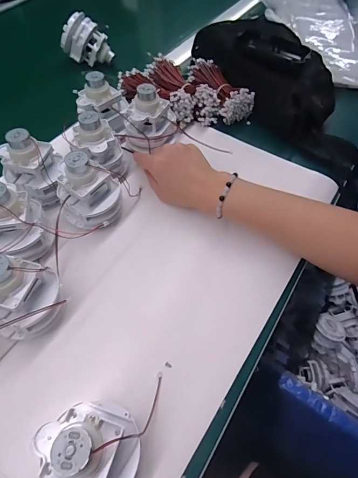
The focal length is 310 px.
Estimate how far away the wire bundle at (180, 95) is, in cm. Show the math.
Edges: (160, 54), (207, 126)
True size ≈ 13.6 cm
Size in the image = √((207 − 160)² + (126 − 54)²) = 86 px
Depth = focal length × true size / size in the image = 310 × 13.6 / 86 = 49.0 cm
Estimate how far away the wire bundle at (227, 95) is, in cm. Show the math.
Edges: (189, 67), (251, 114)
True size ≈ 12.2 cm
Size in the image = √((251 − 189)² + (114 − 67)²) = 78 px
Depth = focal length × true size / size in the image = 310 × 12.2 / 78 = 48.5 cm
